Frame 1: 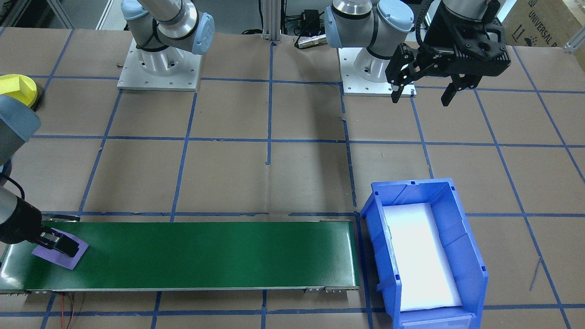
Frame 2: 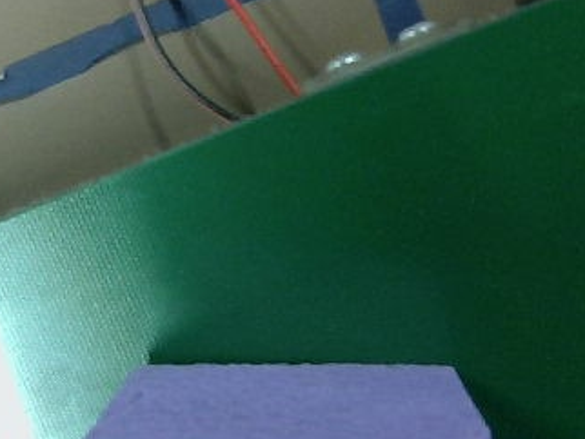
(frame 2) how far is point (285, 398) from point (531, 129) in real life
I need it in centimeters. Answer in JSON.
{"result_cm": 6.4}

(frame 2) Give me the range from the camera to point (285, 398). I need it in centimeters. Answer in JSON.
{"result_cm": 14.1}

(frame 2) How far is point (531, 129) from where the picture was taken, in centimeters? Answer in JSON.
{"result_cm": 15.3}

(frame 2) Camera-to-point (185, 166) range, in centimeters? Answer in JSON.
{"result_cm": 15.6}

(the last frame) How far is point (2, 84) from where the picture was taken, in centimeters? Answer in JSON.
{"result_cm": 25.4}

